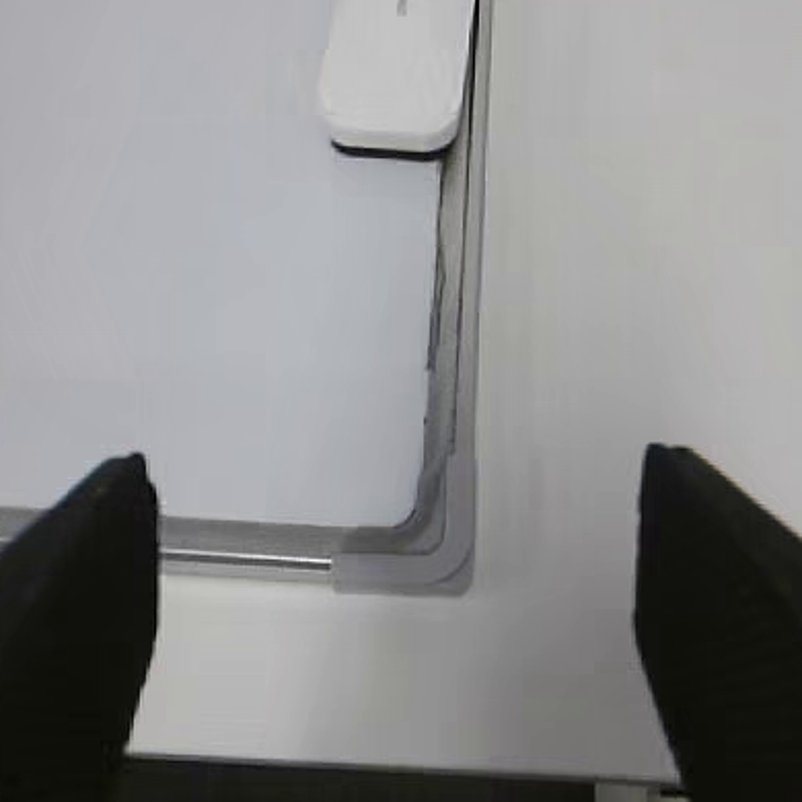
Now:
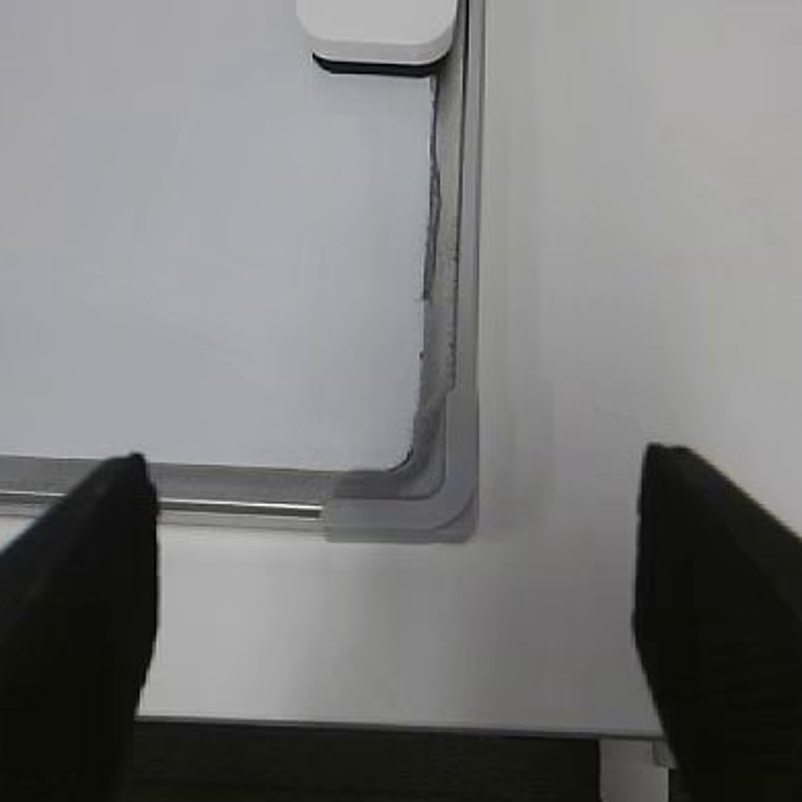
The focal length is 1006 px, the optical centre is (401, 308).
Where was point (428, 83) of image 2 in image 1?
[435, 167]
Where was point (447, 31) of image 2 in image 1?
[453, 122]
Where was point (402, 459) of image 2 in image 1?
[405, 517]
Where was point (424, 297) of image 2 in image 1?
[428, 367]
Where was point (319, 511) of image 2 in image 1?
[328, 564]
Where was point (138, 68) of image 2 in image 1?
[169, 151]
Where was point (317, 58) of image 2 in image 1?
[334, 143]
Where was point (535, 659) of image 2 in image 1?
[527, 706]
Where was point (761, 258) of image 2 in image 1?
[740, 334]
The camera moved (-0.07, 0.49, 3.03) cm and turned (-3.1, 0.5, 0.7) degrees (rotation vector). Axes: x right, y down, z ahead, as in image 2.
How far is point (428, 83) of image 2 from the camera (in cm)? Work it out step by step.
In image 1: (435, 167)
Lens distortion: small
Without the rotation = (435, 167) rotated by (3.1, -0.5, -0.7) degrees = (424, 111)
Disparity in y = 111 − 83 = 28 px
Pixels from centre = 111 − 308 = -197 px
Depth = (focal length × move down − pixels from centre × move ahead) ÷ disparity = (1006 × 0.49 − (-197) × 3.03) ÷ 28 = (492.94 − (-596.91)) ÷ 28 = 1089.85 ÷ 28 = 38.9 cm
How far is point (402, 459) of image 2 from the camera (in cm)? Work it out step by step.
In image 1: (405, 517)
Lens distortion: small
Without the rotation = (405, 517) rotated by (3.1, -0.5, -0.7) degrees = (398, 461)
Disparity in x = 398 − 402 = -4 px, too small to triangulate
Depth by eye ≈ 31.7 cm
